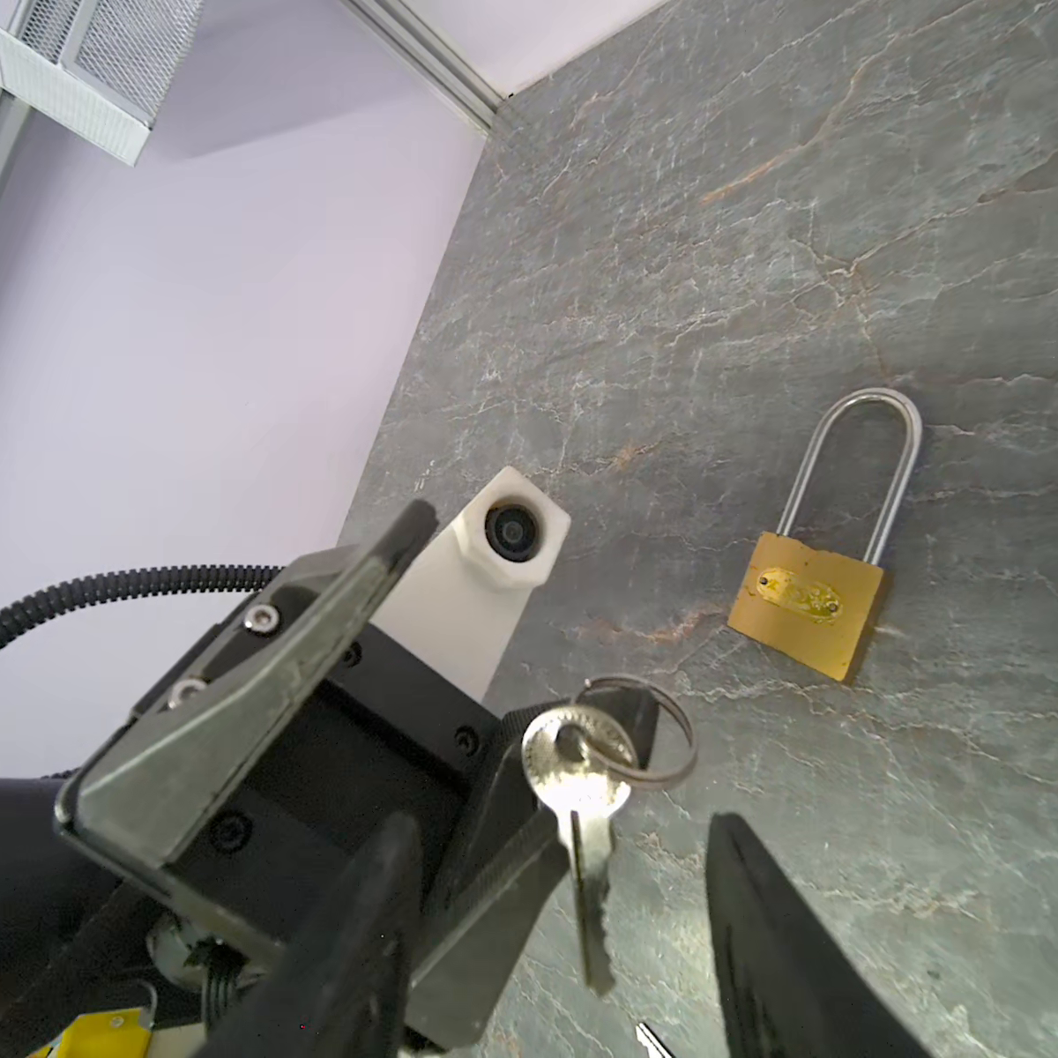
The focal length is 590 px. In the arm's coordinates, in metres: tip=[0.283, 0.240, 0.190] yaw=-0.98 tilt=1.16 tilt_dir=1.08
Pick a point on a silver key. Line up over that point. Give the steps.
Silver key: at (572, 787)
Where the gripper would land: (554, 848)
Error right in the image ~ 0.002 m
Error up in the image ~ 0.008 m
Image right, in the arm's axes = (cos(yaw), sin(yaw)) = (cos(-0.98), sin(-0.98)) = (0.557, -0.830)
Image up, in the arm's axes = (-sin(yaw), cos(yaw)) = (0.830, 0.557)
Move = error right * image right + error up * image up = 0.002 * (0.557, -0.830) + 0.008 * (0.830, 0.557) = (0.008, 0.003) m
Goal = tip + move = (0.283, 0.240) + (0.008, 0.003) = (0.291, 0.243) m
Length of the move = sqrt(0.008**2 + 0.003**2) = 0.009 m
Lined up already (within 0.02 m)? 0.009 < 0.02, so yes
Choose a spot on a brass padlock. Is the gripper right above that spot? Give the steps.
Brass padlock: at (808, 600)
Where the gripper would land: (554, 848)
Error right in the image ~ -0.021 m (as if seen from straight overhead; perspective puts the point's pixel right of the landing spot)
Error up in the image ~ 0.083 m
Image right, in the arm's axes = (cos(yaw), sin(yaw)) = (cos(-0.98), sin(-0.98)) = (0.557, -0.830)
Image up, in the arm's axes = (-sin(yaw), cos(yaw)) = (0.830, 0.557)
Move = error right * image right + error up * image up = -0.021 * (0.557, -0.830) + 0.083 * (0.830, 0.557) = (0.057, 0.064) m
Goal = tip + move = (0.283, 0.240) + (0.057, 0.064) = (0.340, 0.304) m
Length of the move = sqrt(0.057**2 + 0.064**2) = 0.086 m
Lined up (within 0.02 m)? 0.086 >= 0.02, so no
